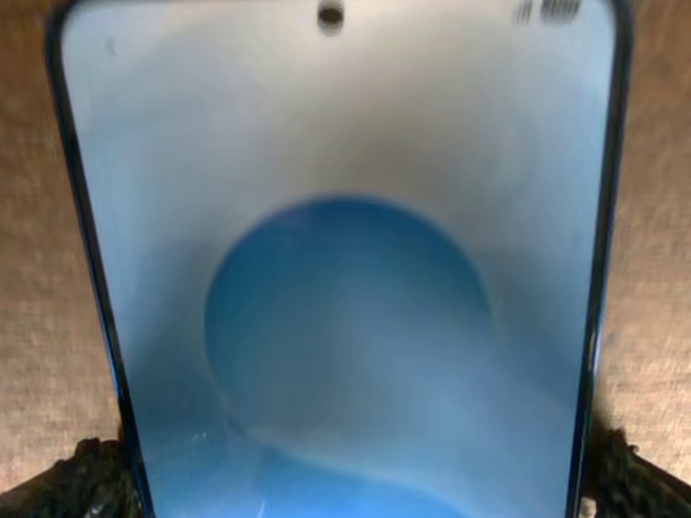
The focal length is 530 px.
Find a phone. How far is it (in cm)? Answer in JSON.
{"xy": [340, 153], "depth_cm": 7.3}
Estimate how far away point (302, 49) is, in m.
0.068
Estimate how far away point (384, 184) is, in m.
0.074
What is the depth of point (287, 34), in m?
0.068
